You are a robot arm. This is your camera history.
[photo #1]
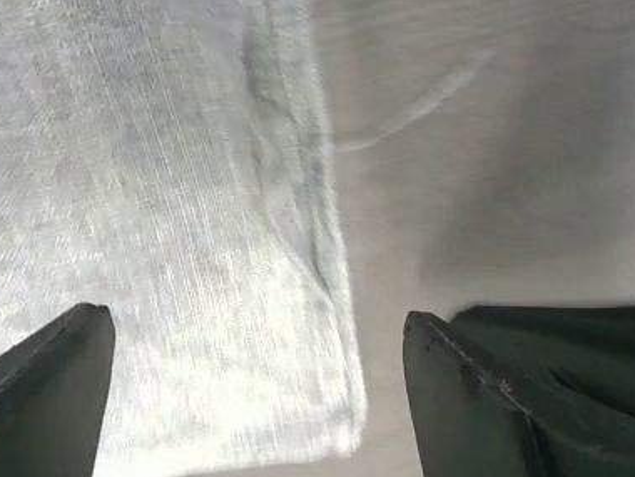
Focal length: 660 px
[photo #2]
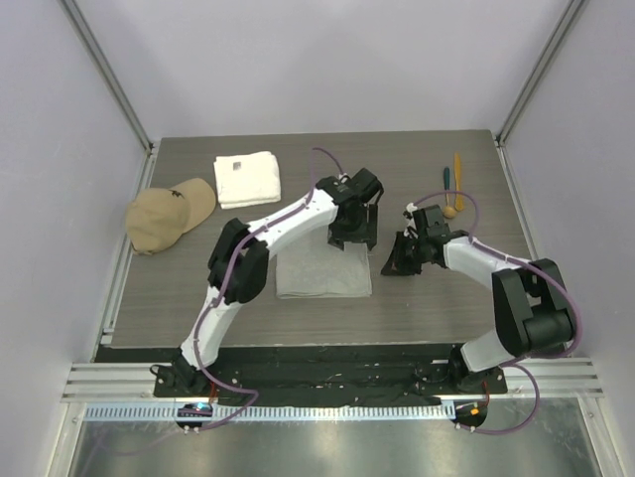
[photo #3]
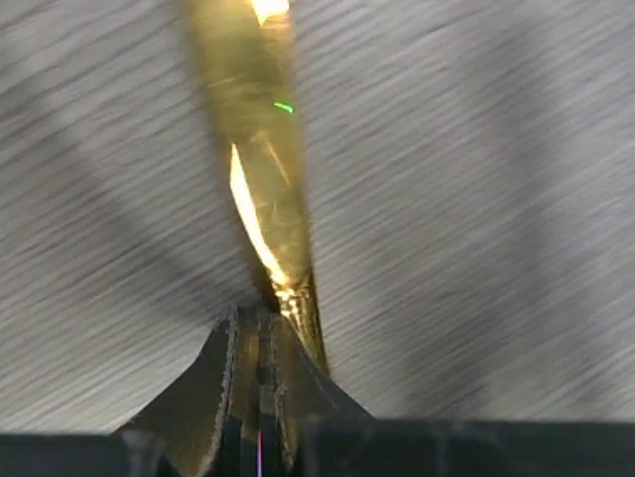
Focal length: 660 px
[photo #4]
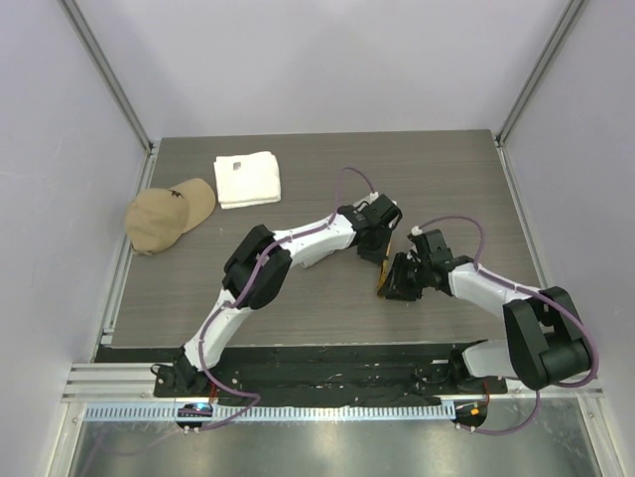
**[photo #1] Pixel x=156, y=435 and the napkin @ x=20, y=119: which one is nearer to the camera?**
the napkin @ x=20, y=119

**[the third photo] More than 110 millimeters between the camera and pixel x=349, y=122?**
yep

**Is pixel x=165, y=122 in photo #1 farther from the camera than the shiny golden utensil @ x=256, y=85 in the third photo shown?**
yep

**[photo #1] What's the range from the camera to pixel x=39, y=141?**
168 millimeters

